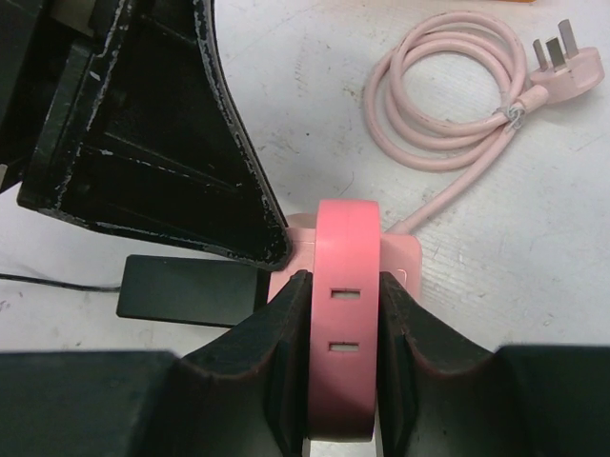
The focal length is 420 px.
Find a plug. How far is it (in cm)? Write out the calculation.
Location: (568, 75)
Opposite edges: (546, 42), (584, 93)
Size in the image = sqrt((584 - 546)^2 + (93 - 42)^2) = 64 px
True size ≈ 3.7 cm
Depth = focal length * true size / size in the image = 420 * 3.7 / 64 = 24.3 cm
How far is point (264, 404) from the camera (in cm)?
6.4
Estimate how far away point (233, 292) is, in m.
0.183
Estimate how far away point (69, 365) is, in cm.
3.2
